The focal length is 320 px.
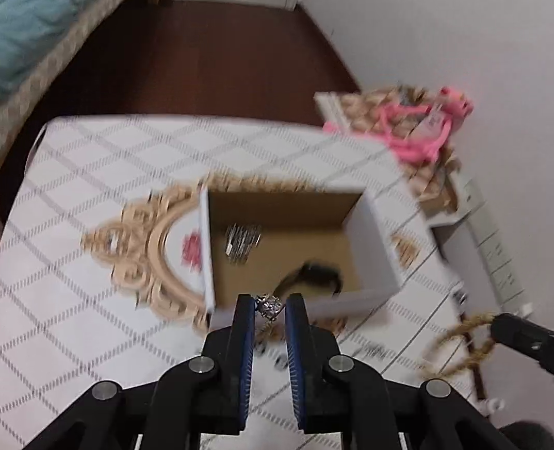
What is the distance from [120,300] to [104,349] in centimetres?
5.3

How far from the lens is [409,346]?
0.322 m

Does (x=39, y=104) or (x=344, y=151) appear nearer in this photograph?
(x=344, y=151)

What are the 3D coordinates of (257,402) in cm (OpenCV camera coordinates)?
(-1.7, 16.4, 25.8)

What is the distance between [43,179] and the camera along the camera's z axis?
325 mm

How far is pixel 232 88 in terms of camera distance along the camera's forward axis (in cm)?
125.0

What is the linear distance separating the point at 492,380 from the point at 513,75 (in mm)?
816

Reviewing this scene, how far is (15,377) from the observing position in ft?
0.656

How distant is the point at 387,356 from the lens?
1.017ft

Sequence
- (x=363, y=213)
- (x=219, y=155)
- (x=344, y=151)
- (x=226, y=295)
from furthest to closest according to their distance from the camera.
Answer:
(x=344, y=151) → (x=219, y=155) → (x=363, y=213) → (x=226, y=295)

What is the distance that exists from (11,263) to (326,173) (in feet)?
1.391

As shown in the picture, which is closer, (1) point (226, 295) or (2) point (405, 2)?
(1) point (226, 295)

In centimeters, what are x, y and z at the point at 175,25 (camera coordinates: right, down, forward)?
(-59.1, -117.9, 153.2)

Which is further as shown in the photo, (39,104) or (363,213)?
(39,104)

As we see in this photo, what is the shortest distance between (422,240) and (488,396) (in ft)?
2.150

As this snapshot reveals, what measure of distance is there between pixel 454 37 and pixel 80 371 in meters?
1.156

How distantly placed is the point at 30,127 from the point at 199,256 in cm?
108.9

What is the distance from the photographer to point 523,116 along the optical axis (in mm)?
571

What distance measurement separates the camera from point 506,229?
0.661 meters

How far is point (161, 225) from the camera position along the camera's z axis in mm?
337

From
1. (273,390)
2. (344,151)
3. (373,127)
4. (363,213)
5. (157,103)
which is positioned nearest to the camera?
(273,390)

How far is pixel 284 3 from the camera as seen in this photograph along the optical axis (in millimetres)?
2009

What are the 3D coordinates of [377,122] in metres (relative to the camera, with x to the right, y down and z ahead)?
(0.320, -0.322, 0.928)
